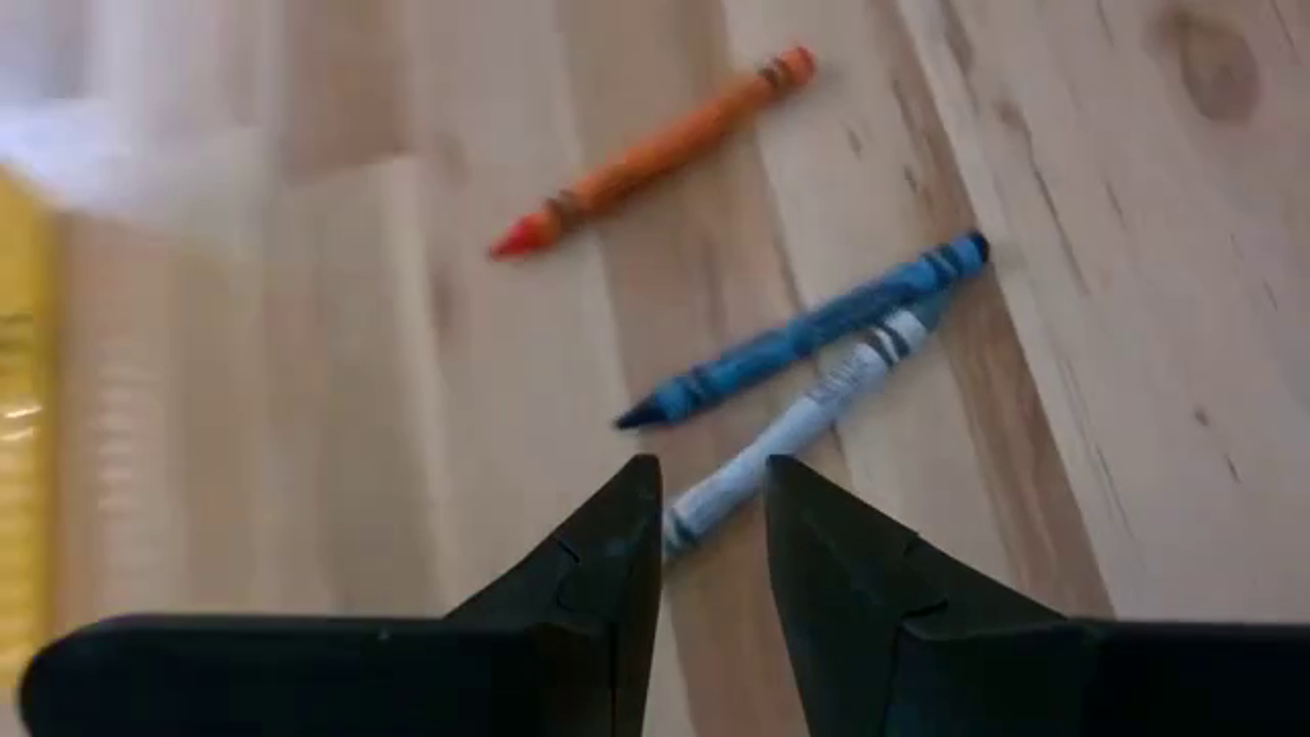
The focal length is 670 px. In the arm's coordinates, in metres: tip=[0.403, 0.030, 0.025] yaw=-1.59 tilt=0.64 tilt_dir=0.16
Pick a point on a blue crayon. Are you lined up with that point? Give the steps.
Blue crayon: pixel (807, 326)
Going straight down, the gripper lands at: (728, 505)
Gap right in the image ≈ 0.019 m
Gap up in the image ≈ 0.039 m
Image right, in the arm's axes = (cos(yaw), sin(yaw)) = (cos(-1.59), sin(-1.59)) = (-0.019, -1.000)
Image up, in the arm's axes = (-sin(yaw), cos(yaw)) = (1.000, -0.019)
Move = gap right × image right + gap up × image up = 0.019 × (-0.019, -1.000) + 0.039 × (1.000, -0.019) = (0.039, -0.020) m
Goal = tip + move = (0.403, 0.030) + (0.039, -0.020) = (0.442, 0.010) m
Distance to move = √(0.039² + (-0.020)²) = 0.044 m
Lined up (within 0.02 m)? 0.044 ≥ 0.02, so no
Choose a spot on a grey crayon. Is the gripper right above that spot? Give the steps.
Grey crayon: pixel (789, 428)
Going straight down, the gripper lands at: (728, 505)
Gap right in the image ≈ 0.014 m
Gap up in the image ≈ 0.016 m
Image right, in the arm's axes = (cos(yaw), sin(yaw)) = (cos(-1.59), sin(-1.59)) = (-0.019, -1.000)
Image up, in the arm's axes = (-sin(yaw), cos(yaw)) = (1.000, -0.019)
Move = gap right × image right + gap up × image up = 0.014 × (-0.019, -1.000) + 0.016 × (1.000, -0.019) = (0.016, -0.014) m
Goal = tip + move = (0.403, 0.030) + (0.016, -0.014) = (0.419, 0.016) m
Distance to move = √(0.016² + (-0.014)²) = 0.021 m
Lined up (within 0.02 m)? 0.021 ≥ 0.02, so no
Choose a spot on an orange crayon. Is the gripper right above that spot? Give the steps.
Orange crayon: pixel (653, 152)
Going straight down, the gripper lands at: (728, 505)
Gap right in the image ≈ -0.016 m
Gap up in the image ≈ 0.085 m
Image right, in the arm's axes = (cos(yaw), sin(yaw)) = (cos(-1.59), sin(-1.59)) = (-0.019, -1.000)
Image up, in the arm's axes = (-sin(yaw), cos(yaw)) = (1.000, -0.019)
Move = gap right × image right + gap up × image up = -0.016 × (-0.019, -1.000) + 0.085 × (1.000, -0.019) = (0.085, 0.014) m
Goal = tip + move = (0.403, 0.030) + (0.085, 0.014) = (0.488, 0.044) m
Distance to move = √(0.085² + 0.014²) = 0.086 m
Lined up (within 0.02 m)? 0.086 ≥ 0.02, so no
